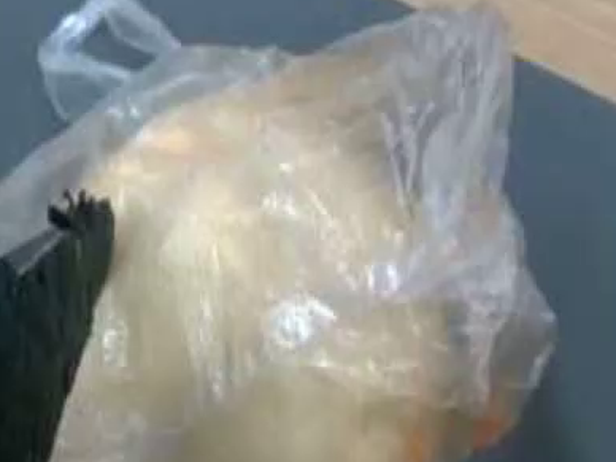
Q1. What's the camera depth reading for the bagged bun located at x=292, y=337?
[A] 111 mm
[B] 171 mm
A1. A

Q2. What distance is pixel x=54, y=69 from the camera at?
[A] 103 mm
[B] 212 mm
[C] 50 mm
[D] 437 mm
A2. B

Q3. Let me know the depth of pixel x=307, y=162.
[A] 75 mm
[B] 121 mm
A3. B

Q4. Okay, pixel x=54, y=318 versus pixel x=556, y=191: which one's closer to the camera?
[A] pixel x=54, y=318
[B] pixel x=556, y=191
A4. A

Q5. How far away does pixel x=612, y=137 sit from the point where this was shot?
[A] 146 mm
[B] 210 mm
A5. B

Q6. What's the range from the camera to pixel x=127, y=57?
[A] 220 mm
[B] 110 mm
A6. A

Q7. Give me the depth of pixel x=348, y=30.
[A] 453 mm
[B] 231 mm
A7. B

